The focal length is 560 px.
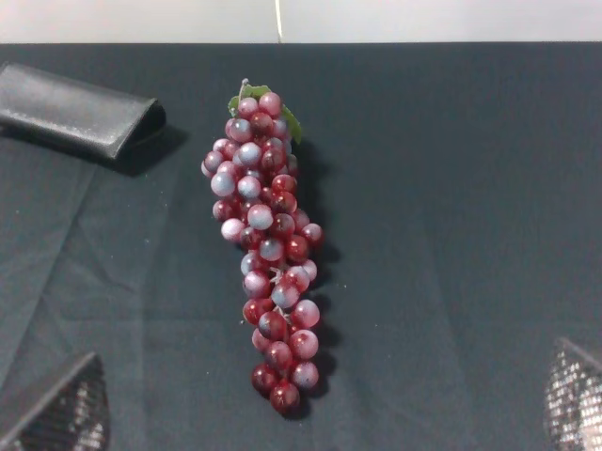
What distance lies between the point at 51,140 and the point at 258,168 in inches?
9.26

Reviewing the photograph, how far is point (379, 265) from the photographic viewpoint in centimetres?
45.1

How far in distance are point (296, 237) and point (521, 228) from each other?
0.191 m

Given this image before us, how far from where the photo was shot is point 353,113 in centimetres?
59.1

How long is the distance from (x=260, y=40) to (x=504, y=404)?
1.669 ft

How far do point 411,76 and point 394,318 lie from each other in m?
0.323

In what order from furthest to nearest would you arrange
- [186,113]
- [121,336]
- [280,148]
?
1. [186,113]
2. [280,148]
3. [121,336]

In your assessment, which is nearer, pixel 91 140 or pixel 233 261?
pixel 233 261

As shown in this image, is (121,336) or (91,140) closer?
(121,336)

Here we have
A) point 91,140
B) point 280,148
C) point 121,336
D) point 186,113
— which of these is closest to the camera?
point 121,336

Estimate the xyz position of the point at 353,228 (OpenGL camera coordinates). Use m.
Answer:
(0.046, 0.000, -0.479)

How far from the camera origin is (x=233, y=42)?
701 mm

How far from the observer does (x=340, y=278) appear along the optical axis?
0.443 meters

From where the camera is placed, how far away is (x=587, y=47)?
2.137ft

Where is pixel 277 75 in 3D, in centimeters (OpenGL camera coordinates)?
(-2.5, 17.4, -64.5)

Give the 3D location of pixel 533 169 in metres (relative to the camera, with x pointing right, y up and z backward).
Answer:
(0.214, 0.054, -0.521)

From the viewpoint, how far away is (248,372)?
392 mm

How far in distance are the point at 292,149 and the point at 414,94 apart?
156 millimetres

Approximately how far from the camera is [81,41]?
0.709m

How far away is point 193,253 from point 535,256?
0.274 metres

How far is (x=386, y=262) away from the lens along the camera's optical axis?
17.82 inches

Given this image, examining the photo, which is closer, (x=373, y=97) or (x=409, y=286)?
(x=409, y=286)

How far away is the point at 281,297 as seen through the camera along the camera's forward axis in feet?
1.279
